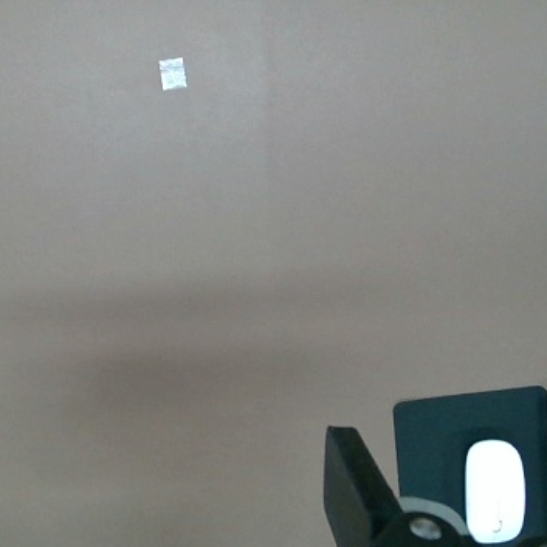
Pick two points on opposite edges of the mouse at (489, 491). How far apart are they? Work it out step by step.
Physical size ≈ 6.1 cm
Endpoints: (465, 491), (524, 491)
Apparent size = 524 - 465 = 59 px
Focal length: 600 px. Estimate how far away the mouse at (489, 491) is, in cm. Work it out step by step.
Distance = focal length * physical size / apparent size = 600 * 6.1 / 59 = 62.0 cm
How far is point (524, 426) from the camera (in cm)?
61.9
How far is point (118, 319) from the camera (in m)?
0.616
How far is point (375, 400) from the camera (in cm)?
62.3
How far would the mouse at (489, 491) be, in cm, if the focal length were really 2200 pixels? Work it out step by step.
Distance = focal length * physical size / apparent size = 2200 * 6.1 / 59 = 227.5 cm
